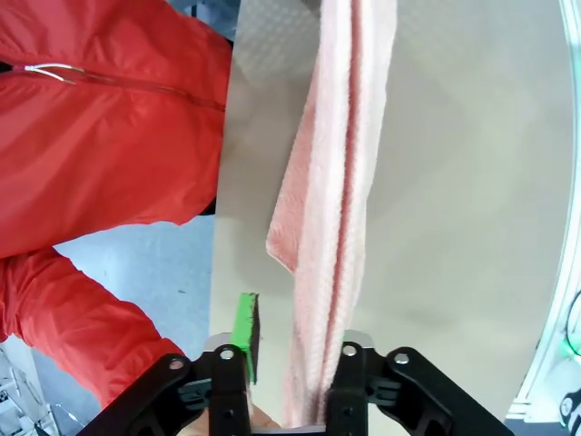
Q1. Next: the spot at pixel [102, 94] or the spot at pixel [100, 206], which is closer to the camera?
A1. The spot at pixel [102, 94]

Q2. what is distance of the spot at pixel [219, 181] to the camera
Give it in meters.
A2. 0.573 meters

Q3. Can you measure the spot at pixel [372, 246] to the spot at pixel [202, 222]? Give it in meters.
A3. 1.249 meters

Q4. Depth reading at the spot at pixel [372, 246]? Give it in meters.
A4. 0.501 meters

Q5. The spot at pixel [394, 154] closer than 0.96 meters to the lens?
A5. Yep

